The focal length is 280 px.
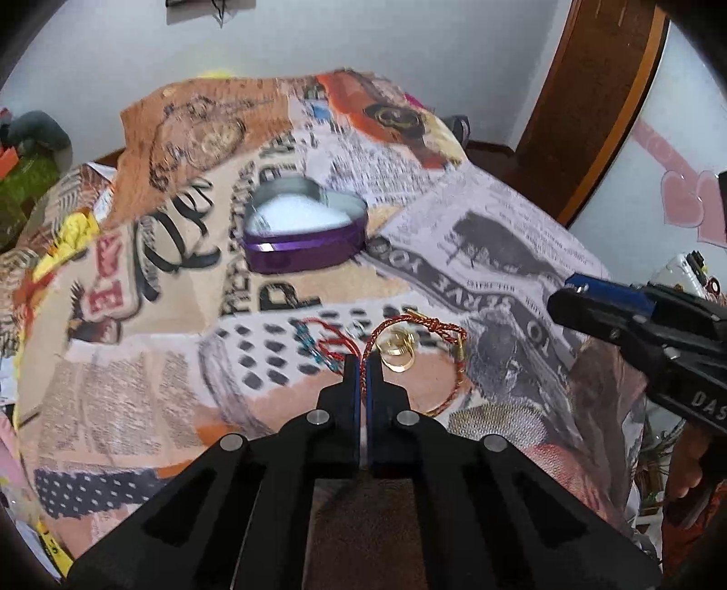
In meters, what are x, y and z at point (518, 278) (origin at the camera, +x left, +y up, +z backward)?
(-0.127, 0.011, -0.205)

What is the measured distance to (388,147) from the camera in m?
0.339

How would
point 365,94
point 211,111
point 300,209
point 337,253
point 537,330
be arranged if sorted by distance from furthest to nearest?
point 365,94
point 211,111
point 300,209
point 337,253
point 537,330

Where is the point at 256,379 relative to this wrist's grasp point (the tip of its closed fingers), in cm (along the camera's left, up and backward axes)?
(5.7, -1.1, -0.5)

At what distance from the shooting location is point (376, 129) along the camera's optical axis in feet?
1.817

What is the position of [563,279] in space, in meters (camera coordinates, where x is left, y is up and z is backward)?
(-0.189, 0.012, -0.215)

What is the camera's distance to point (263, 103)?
0.459 meters

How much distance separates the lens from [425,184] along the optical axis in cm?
30.3

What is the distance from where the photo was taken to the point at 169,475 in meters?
0.095

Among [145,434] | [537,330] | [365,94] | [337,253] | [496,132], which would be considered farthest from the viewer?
[496,132]

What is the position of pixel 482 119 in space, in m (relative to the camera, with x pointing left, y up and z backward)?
(-0.834, 1.216, -1.559)

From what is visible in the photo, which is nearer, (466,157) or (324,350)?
(324,350)

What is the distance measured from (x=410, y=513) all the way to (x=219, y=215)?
0.274 meters

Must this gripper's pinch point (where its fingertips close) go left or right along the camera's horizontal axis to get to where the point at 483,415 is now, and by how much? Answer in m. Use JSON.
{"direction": "right", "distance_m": 0.061}

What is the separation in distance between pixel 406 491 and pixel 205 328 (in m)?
0.152

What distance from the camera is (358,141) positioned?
0.406 m

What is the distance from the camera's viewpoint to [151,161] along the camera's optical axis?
37.9 cm

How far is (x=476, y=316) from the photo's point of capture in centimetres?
17.9

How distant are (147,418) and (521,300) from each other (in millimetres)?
257

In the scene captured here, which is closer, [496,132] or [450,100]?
[450,100]

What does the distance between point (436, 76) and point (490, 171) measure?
73.5 centimetres

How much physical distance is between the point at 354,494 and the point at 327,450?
4.2cm

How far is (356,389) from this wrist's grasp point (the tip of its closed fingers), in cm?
3.7

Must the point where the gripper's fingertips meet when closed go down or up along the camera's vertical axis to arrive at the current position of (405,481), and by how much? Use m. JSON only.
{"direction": "down", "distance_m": 0.044}

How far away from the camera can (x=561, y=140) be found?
52.14 inches

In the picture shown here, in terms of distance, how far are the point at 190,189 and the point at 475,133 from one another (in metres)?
2.009

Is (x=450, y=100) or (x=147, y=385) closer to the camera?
(x=147, y=385)
